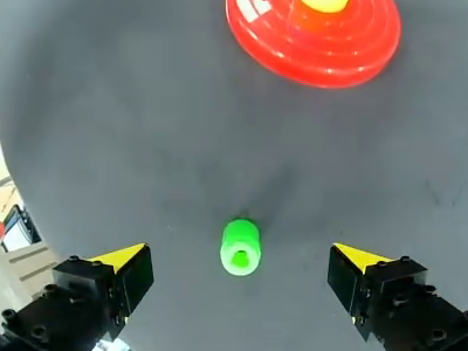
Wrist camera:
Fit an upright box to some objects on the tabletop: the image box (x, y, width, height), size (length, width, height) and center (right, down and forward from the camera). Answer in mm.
green cylinder: [220, 219, 41, 57], [24, 24, 52], [5, 46, 164] mm

